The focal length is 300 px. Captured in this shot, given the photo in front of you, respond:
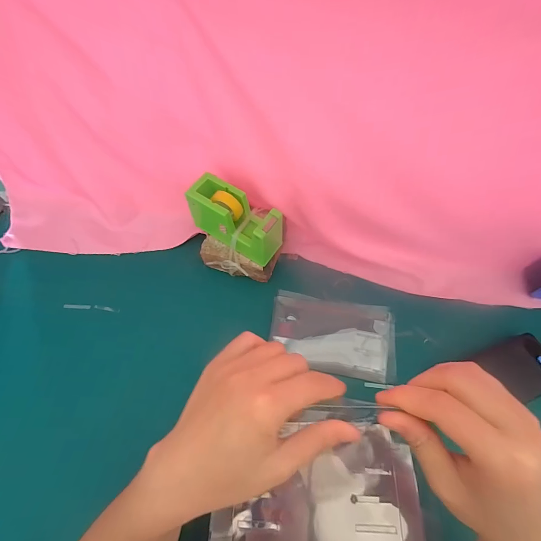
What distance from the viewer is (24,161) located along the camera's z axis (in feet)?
1.578

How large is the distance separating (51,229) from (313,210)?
0.448 meters

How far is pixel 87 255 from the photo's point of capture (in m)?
0.510

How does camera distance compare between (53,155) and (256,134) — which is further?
(53,155)

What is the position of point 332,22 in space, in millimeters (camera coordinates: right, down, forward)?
(61, -243, 296)

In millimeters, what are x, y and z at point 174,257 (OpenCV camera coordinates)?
(-164, -22, 517)

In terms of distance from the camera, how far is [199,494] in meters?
0.173

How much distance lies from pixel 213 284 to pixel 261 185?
0.633ft

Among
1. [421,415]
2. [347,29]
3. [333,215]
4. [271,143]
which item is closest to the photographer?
[421,415]

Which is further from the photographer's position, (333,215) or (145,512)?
(333,215)

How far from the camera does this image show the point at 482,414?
166 millimetres

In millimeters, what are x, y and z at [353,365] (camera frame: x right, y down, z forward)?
(113, 130, 413)

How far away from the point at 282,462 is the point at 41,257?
53.5cm

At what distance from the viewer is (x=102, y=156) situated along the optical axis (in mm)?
457

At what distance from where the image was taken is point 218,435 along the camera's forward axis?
170mm

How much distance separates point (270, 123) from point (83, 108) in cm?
26.4

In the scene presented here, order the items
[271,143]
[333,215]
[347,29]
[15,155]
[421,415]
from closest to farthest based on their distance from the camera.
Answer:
[421,415], [347,29], [271,143], [333,215], [15,155]

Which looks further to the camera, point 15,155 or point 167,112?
point 15,155

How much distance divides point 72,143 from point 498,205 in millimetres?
633

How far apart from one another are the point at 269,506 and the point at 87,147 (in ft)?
1.848

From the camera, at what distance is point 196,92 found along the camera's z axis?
1.175ft

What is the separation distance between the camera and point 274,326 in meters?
0.442

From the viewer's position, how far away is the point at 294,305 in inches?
17.96
